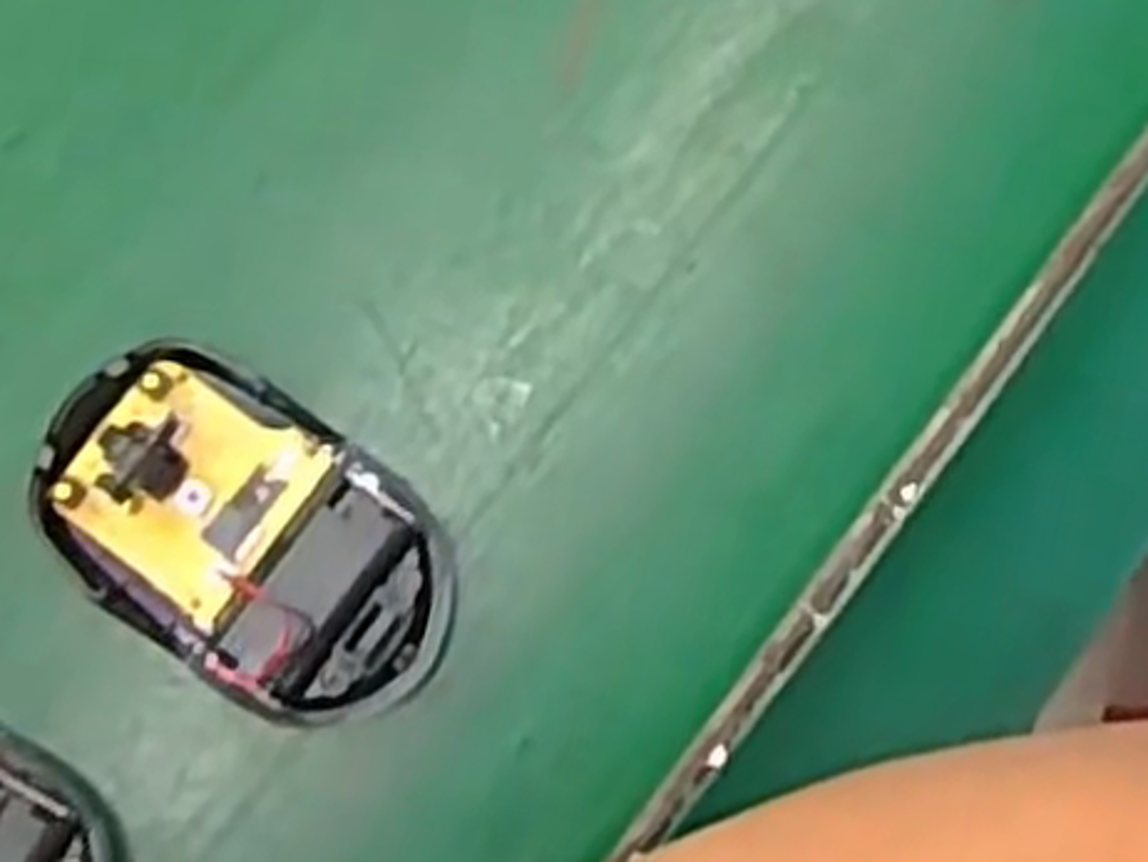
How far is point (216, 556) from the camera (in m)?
0.383
